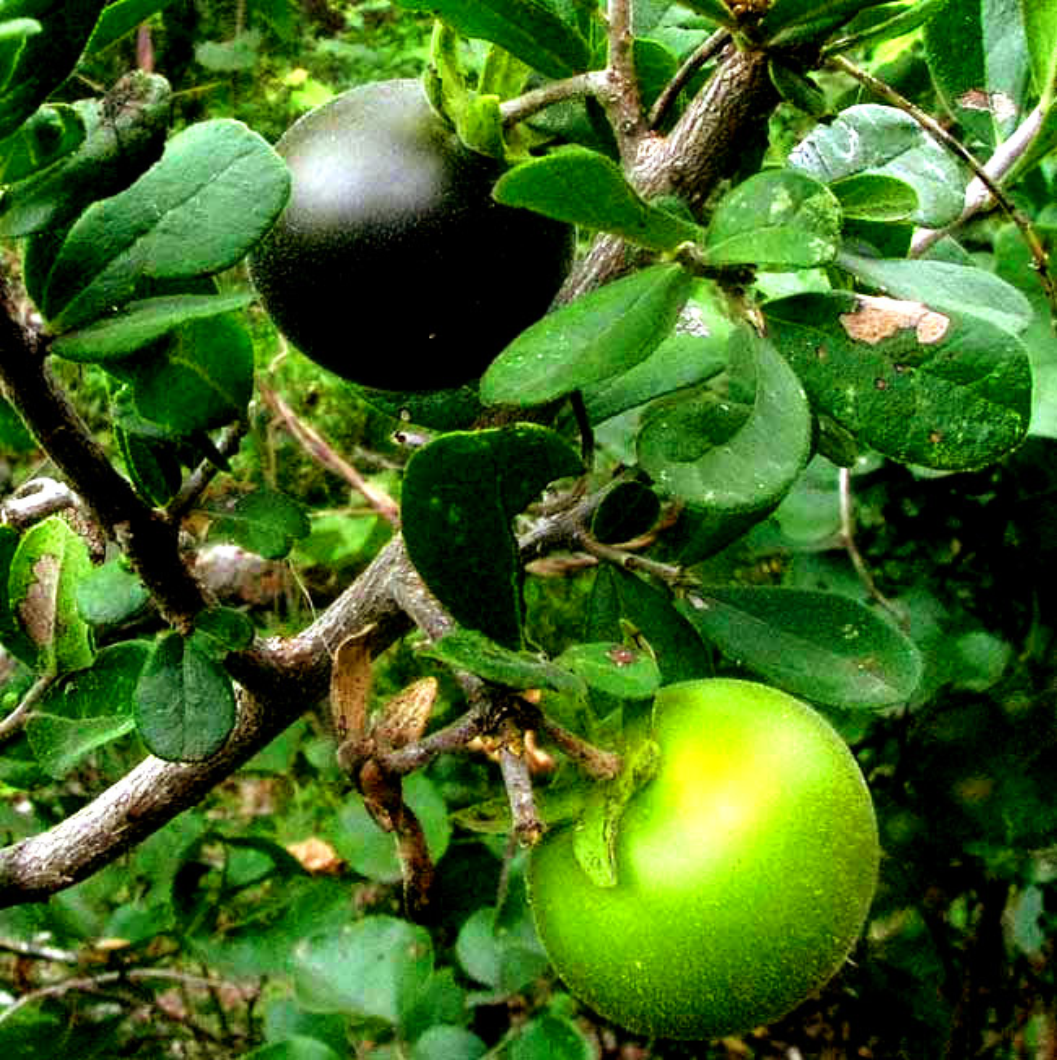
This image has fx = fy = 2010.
In the actual world, the green leaf at pixel (908, 376) is how far from point (555, 174) in inches? 1.0 inches
how far is it the thick branch at pixel (691, 155) to the unripe green persimmon at pixel (717, 870)
Measure in inches. 1.7 inches
Could you estimate how far the unripe green persimmon at pixel (717, 870) is from the camera in inches? 4.8 inches
Determine whether the green leaf at pixel (908, 376) is positioned farther from the camera than point (813, 673). Yes or no? No
Depth estimate for the thick branch at pixel (691, 155), please. Measure in inches. 4.8 inches
what depth is the ripe dark persimmon at pixel (400, 246) at
Measure in inches. 4.9 inches
